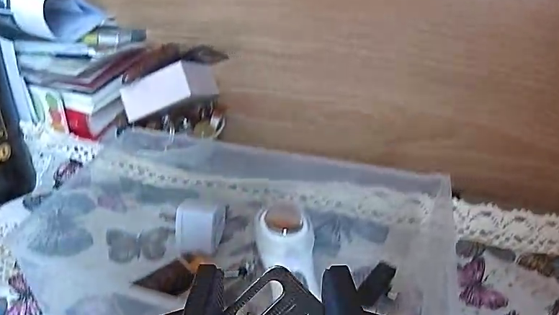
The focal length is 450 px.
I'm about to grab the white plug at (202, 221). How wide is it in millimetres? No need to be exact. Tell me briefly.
Around 36 mm, I'd say.
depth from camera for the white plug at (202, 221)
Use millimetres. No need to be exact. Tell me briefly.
The camera is 321 mm from the white plug at (202, 221).
